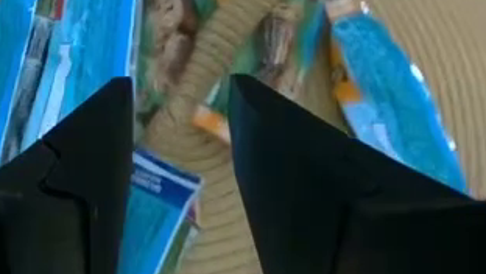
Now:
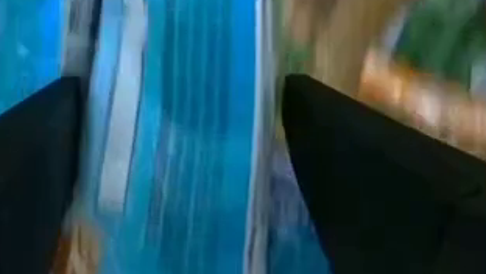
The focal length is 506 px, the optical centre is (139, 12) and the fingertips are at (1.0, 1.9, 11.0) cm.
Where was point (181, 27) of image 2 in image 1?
[87, 71]
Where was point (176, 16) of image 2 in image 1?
[84, 67]
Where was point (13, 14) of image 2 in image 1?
out of view
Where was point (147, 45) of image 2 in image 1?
[68, 78]
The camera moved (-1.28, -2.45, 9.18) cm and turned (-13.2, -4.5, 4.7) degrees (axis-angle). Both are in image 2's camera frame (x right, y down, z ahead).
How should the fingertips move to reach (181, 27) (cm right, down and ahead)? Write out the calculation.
Match in image 1: (87, 71)
Lens distortion: small
With the camera's turn undone = (87, 71) rotated by (13.2, 4.5, -4.7) degrees = (127, -44)
Parallax in y = -44 - 27 = -71 px
Pixels from centre = -44 - 12 = -56 px
Depth = (focal length × move down - pixels from centre × move ahead) / parallax = (506 × (-2.45) - (-56) × 9.18) / (-71) = (-1239.7 - (-514.08)) / (-71) = -725.62 / (-71) = 10.2 cm
Right of the camera = (x - centre x) × depth / focal length = (181 - 139) × 10.2 / 506 = 0.8 cm
Down from the camera = (y - centre y) × depth / focal length = (27 - 12) × 10.2 / 506 = 0.3 cm
Offset = (right, down, depth) - fingertips = (0.8, 0.3, 10.2) - (1.0, 1.9, 11.0) = (-0.2, -1.6, -0.8) cm
Between the fingers? maybe
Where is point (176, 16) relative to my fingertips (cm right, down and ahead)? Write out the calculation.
Match in image 1: (84, 67)
Lens distortion: small
With the camera's turn undone = (84, 67) rotated by (13.2, 4.5, -4.7) degrees = (124, -47)
Parallax in y = -47 - 16 = -63 px
Pixels from centre = -47 - 12 = -59 px
Depth = (focal length × move down - pixels from centre × move ahead) / parallax = (506 × (-2.45) - (-59) × 9.18) / (-63) = (-1239.7 - (-541.62)) / (-63) = -698.08 / (-63) = 11.1 cm
Right of the camera = (x - centre x) × depth / focal length = (176 - 139) × 11.1 / 506 = 0.8 cm
Down from the camera = (y - centre y) × depth / focal length = (16 - 12) × 11.1 / 506 = 0.1 cm
Offset = (right, down, depth) - fingertips = (0.8, 0.1, 11.1) - (1.0, 1.9, 11.0) = (-0.2, -1.8, 0.1) cm
Between the fingers? maybe
